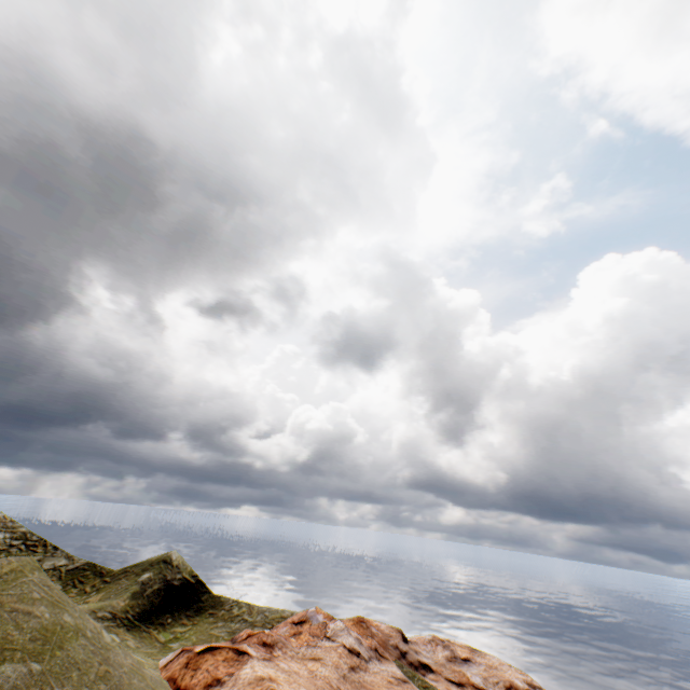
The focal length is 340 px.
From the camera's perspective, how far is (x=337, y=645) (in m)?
22.6

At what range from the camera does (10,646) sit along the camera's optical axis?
11.6m

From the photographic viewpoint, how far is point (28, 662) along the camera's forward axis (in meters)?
11.5

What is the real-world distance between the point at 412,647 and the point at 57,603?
29118 mm

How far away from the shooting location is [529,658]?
7175 centimetres

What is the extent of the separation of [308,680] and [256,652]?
3170mm

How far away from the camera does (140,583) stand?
28922 millimetres

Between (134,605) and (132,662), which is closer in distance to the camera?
(132,662)

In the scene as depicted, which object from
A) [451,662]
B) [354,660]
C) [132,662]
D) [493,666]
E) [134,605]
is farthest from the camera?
[493,666]

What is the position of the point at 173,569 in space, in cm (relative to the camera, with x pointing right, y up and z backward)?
(-1557, -2035, -3123)

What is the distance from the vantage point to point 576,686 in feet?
203

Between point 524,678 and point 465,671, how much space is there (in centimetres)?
696

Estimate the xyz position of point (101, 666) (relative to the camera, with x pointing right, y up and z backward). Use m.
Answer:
(-9.38, -12.42, -13.31)

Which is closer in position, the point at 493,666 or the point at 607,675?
the point at 493,666

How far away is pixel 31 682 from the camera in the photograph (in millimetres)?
10984

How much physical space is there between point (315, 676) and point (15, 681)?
1425 cm

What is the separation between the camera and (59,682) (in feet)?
38.0

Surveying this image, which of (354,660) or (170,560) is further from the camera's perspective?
(170,560)

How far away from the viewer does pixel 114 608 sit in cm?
2597

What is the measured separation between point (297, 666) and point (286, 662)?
64cm

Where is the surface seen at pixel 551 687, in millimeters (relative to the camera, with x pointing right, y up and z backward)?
(36075, -59810, -60281)

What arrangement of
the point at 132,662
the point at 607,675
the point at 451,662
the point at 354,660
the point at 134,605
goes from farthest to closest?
1. the point at 607,675
2. the point at 451,662
3. the point at 134,605
4. the point at 354,660
5. the point at 132,662

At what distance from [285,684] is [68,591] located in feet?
83.4
